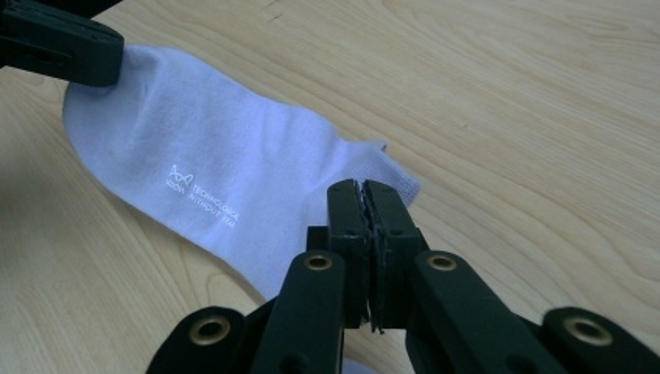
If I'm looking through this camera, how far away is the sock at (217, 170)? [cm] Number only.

18

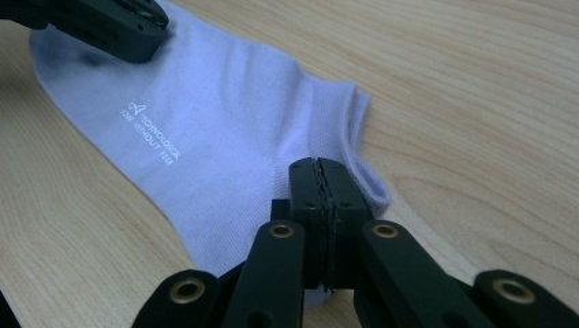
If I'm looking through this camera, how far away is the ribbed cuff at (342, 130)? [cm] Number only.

10

